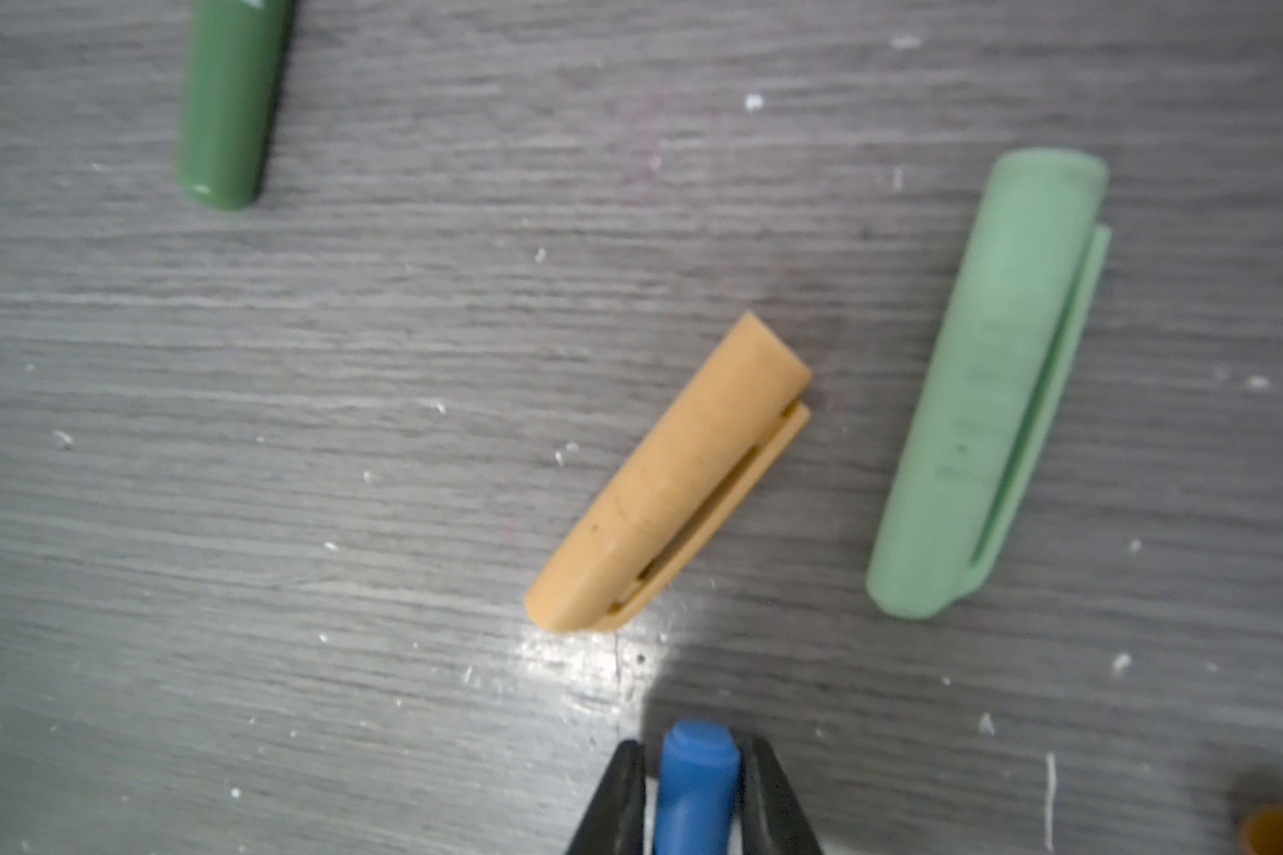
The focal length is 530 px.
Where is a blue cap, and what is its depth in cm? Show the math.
Position in the image: (701, 758)
Endpoints: (655, 823), (728, 832)
Span in pixels = √((728 - 655)² + (832 - 823)²) = 74 px
Actual span ≈ 1.2 cm
Distance from the camera = focal length · actual span / span in pixels = 530 · 1.2 / 74 = 8.6 cm
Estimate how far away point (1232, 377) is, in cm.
7.2
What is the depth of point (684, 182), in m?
0.082
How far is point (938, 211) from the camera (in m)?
0.076
